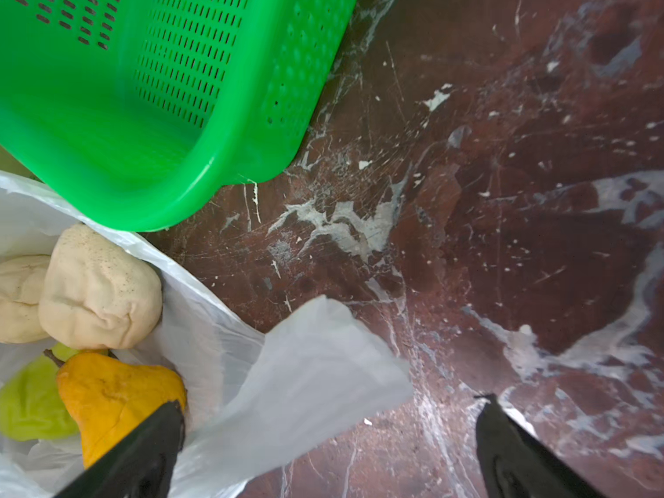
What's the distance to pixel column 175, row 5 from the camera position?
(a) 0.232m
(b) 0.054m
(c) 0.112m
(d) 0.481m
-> a
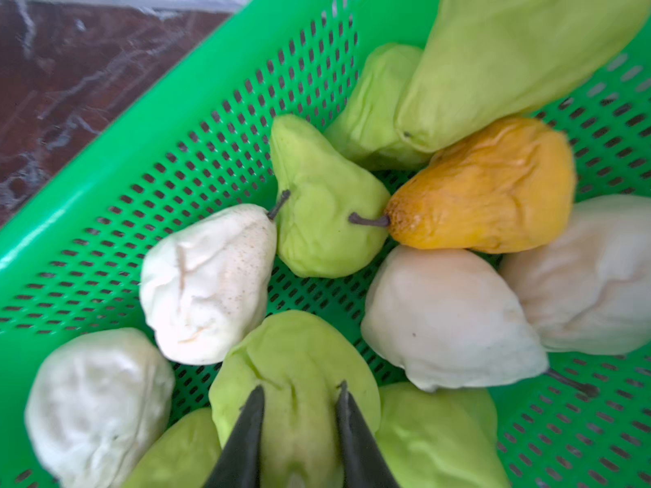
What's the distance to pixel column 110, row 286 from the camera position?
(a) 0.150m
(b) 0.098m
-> a
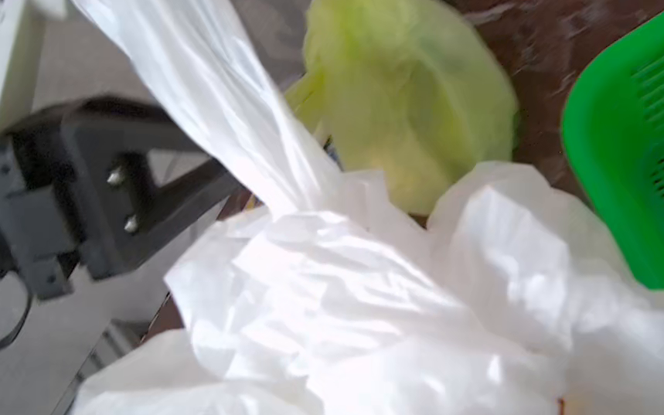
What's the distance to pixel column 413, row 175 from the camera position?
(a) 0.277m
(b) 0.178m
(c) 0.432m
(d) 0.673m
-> c
